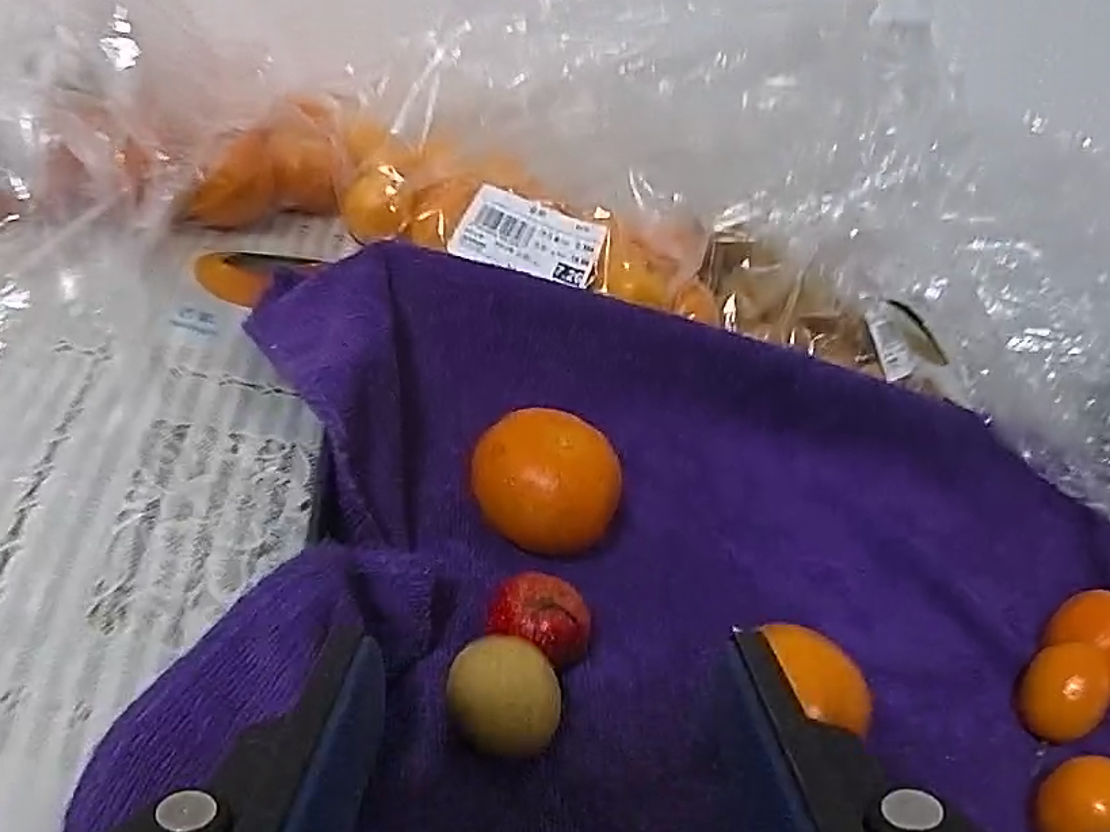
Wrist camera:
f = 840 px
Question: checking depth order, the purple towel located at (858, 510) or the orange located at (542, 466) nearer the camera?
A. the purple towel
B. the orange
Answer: B.

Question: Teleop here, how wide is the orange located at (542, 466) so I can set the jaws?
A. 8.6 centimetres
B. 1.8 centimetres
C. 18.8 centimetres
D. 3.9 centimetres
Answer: D.

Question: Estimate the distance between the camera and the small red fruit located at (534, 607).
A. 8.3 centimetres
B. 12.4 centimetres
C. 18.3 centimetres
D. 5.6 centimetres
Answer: C.

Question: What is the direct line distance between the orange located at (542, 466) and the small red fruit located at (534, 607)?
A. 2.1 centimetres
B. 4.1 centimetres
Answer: B.

